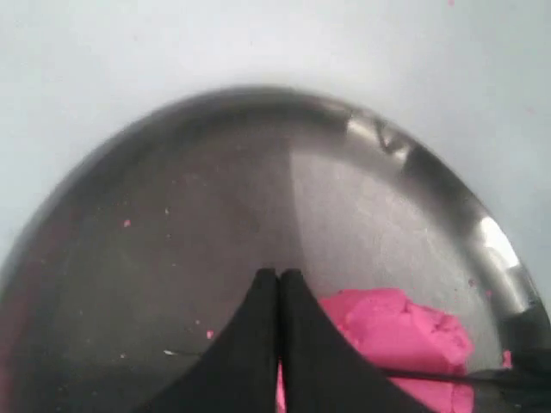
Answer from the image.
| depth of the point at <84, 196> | 14.7 cm |
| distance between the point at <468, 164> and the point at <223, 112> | 17.3 cm |
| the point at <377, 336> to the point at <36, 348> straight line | 11.9 cm |
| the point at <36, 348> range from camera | 13.2 cm |
